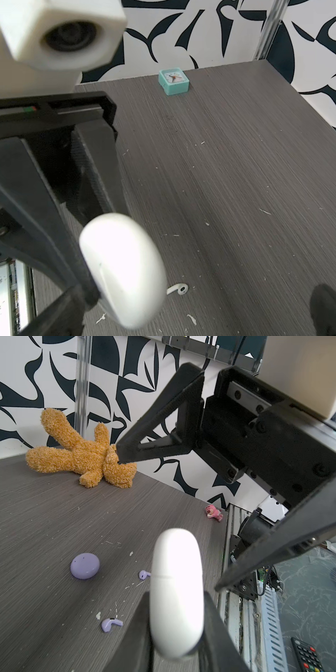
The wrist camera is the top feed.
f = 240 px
Range to the case at column 123, row 269? Round it. 10 cm
How broad is the case at column 123, row 269? Round it. 3 cm
